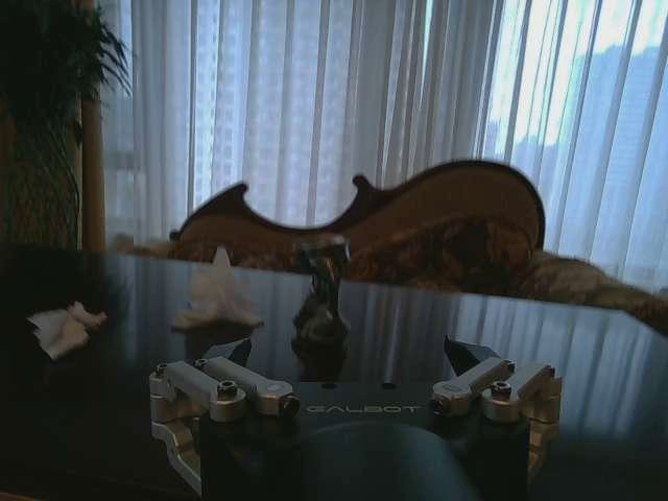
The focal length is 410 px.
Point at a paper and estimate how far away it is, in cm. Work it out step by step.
Location: (216, 297)
Edges: (174, 320), (239, 286)
Size in the image = sqrt((239 - 174)^2 + (320 - 286)^2) = 73 px
Actual size ≈ 7.2 cm
Distance = focal length * actual size / size in the image = 410 * 7.2 / 73 = 40.4 cm
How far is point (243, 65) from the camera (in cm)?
235.6
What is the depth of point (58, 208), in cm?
193.8
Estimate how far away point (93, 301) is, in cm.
45.3
